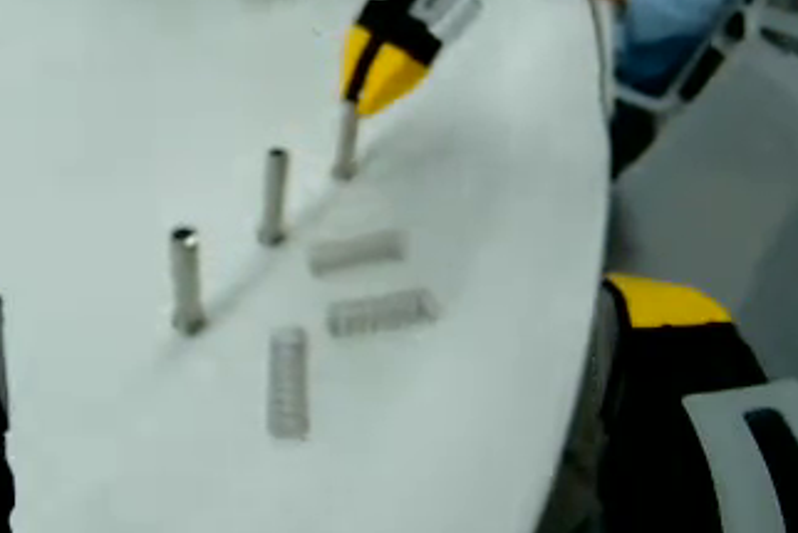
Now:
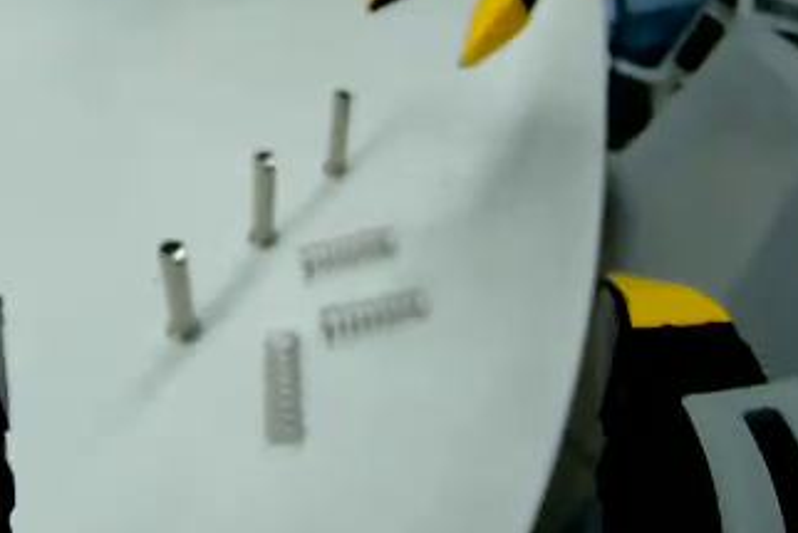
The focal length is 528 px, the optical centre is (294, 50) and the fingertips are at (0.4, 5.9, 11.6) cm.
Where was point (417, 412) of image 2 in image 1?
[422, 411]
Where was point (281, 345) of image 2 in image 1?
[287, 341]
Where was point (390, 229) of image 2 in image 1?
[398, 231]
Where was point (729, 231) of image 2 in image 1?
[735, 247]
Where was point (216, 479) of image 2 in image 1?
[218, 472]
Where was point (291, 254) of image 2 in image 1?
[299, 252]
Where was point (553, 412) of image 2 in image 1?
[557, 416]
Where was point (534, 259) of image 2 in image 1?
[539, 266]
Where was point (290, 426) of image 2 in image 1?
[293, 420]
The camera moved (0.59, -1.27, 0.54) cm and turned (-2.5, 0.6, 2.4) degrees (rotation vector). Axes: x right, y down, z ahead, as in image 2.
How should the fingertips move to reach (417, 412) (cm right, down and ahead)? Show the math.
Match in image 1: (422, 411)
Lens distortion: too large to triangulate
Depth by eye ~ 18.3 cm
Right of the camera ~ 5.3 cm
Down from the camera ~ 15.5 cm
Offset = (right, down, depth) - fingertips = (5.3, 15.5, 18.3) - (0.4, 5.9, 11.6) = (4.9, 9.6, 6.7) cm
Between the fingers? no
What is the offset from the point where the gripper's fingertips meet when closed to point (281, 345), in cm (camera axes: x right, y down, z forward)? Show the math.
Match in image 1: (287, 341)
Lens distortion: too large to triangulate
Depth by eye ~ 21.7 cm
Right of the camera ~ -0.6 cm
Down from the camera ~ 13.7 cm
Offset = (right, down, depth) - fingertips = (-0.6, 13.7, 21.7) - (0.4, 5.9, 11.6) = (-1.0, 7.8, 10.1) cm
Between the fingers? no
